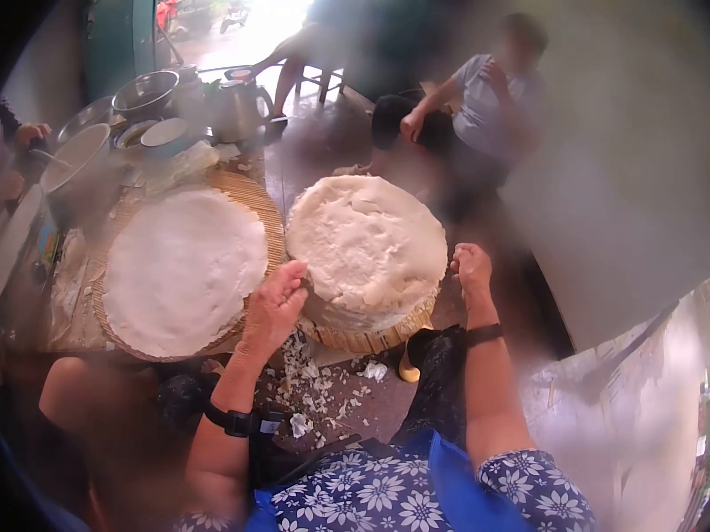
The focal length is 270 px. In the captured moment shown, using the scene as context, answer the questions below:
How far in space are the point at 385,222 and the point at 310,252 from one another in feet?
0.602

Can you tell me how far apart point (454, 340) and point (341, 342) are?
276 millimetres

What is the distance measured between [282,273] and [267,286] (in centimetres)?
2.7

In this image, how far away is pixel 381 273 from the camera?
55.2 cm

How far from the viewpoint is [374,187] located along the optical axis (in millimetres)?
650

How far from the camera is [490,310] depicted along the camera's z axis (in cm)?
39.5

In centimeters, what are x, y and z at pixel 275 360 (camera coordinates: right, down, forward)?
(-26.2, 30.7, 82.7)

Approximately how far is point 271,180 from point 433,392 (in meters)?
1.132

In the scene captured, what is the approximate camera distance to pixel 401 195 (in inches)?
25.80

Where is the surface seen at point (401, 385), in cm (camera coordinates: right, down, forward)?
(15.4, 40.7, 85.4)

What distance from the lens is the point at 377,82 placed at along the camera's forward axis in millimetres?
1829

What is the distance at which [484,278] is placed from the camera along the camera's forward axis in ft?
1.437

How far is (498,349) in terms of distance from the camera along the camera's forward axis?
36.4 cm

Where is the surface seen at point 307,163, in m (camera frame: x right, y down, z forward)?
(-0.257, -0.537, 1.351)

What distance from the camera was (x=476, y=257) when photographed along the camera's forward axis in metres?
0.466

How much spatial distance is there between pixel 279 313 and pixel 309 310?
12.73 inches

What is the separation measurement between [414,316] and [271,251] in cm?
40.5

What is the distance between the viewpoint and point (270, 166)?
125.2cm
